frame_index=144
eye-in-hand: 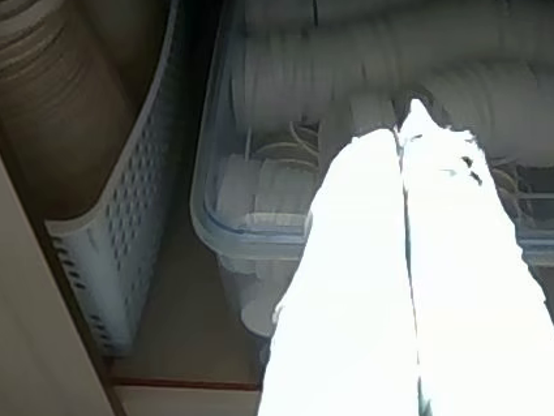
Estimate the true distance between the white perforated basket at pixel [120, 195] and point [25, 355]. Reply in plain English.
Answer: About 133 mm apart.
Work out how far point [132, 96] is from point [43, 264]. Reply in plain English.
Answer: That's roughly 216 mm.
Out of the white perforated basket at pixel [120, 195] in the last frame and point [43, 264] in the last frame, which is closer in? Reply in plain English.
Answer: Looks like point [43, 264] in the last frame.
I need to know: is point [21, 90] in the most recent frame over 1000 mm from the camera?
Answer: no
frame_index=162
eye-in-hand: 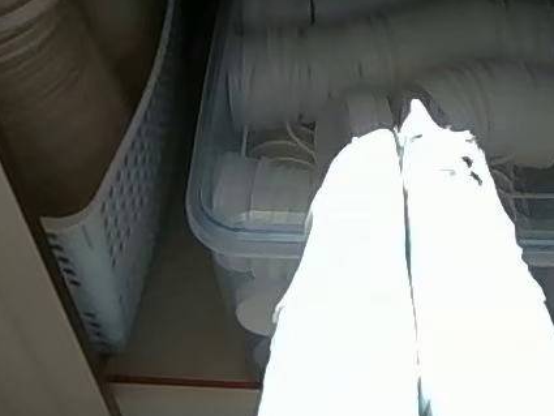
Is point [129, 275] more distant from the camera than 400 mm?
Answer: yes
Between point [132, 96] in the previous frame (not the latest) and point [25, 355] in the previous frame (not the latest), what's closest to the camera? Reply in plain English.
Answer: Point [25, 355] in the previous frame (not the latest) sits closer.
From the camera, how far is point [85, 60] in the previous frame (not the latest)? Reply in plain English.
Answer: About 612 mm.
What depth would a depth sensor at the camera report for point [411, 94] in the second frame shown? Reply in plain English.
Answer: Looks like 629 mm.
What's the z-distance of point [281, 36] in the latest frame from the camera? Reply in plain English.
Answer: The depth is 683 mm.
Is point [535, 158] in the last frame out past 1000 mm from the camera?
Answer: no
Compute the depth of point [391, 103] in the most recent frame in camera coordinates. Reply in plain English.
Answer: It's 629 mm away.
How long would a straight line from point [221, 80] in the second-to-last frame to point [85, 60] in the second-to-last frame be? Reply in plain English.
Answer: About 99 mm, straight-line.
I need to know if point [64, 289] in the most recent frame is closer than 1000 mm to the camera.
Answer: yes
